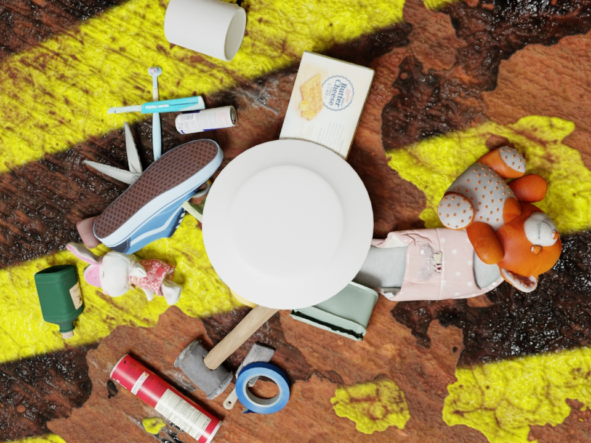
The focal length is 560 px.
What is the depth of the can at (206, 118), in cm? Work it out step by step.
Edges: (175, 125), (236, 115)
True span across the view: about 9.8 cm
Span in the image = sqrt((236 - 175)^2 + (125 - 115)^2) = 62 px
Distance = focal length * true span / span in the image = 560 * 9.8 / 62 = 88.5 cm
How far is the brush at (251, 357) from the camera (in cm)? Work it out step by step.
Edges: (266, 345), (225, 409)
True span across the view: about 13.2 cm
Span in the image = sqrt((266 - 225)^2 + (409 - 345)^2) = 76 px
Distance = focal length * true span / span in the image = 560 * 13.2 / 76 = 97.3 cm
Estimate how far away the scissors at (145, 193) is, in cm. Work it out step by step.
Edges: (91, 166), (219, 165)
True span across the view: about 21.4 cm
Span in the image = sqrt((219 - 91)^2 + (166 - 165)^2) = 128 px
Distance = focal length * true span / span in the image = 560 * 21.4 / 128 = 93.6 cm
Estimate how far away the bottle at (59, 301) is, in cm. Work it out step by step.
Edges: (54, 265), (69, 338)
True span across the view: about 13.6 cm
Span in the image = sqrt((69 - 54)^2 + (338 - 265)^2) = 75 px
Distance = focal length * true span / span in the image = 560 * 13.6 / 75 = 101.5 cm
